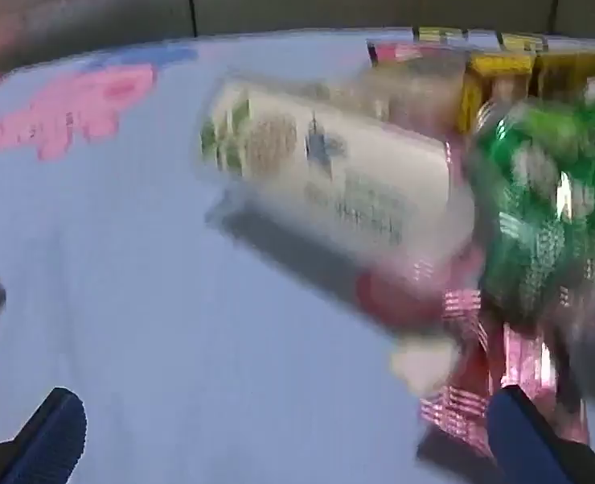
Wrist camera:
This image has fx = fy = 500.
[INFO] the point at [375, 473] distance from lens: 177 millimeters.
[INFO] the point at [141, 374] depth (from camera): 222 millimeters.
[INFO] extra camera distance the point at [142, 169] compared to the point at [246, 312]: 116 millimeters.
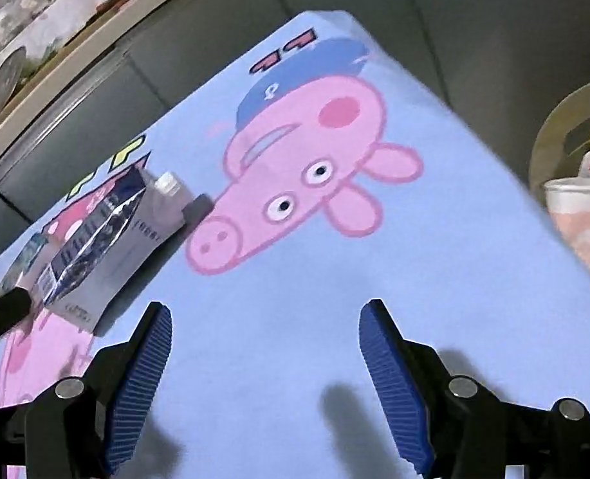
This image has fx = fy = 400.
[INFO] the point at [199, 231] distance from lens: 272 millimeters.
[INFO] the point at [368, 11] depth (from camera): 646 millimeters.
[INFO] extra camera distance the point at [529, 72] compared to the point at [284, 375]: 302 millimeters.
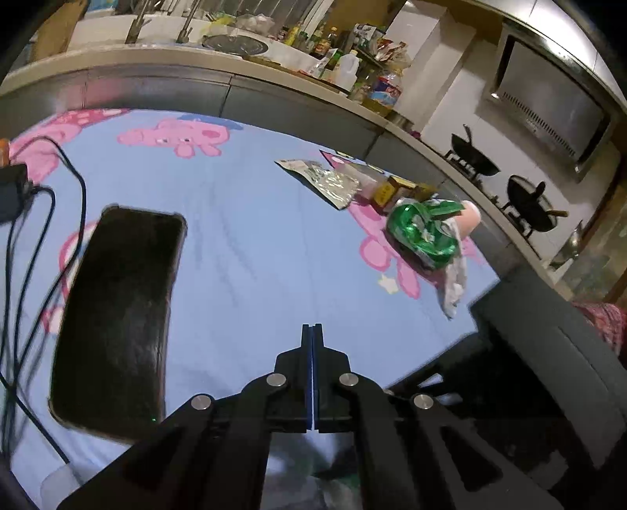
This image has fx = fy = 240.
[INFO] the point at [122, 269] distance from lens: 117 millimeters.
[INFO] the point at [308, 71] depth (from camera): 923 millimeters.
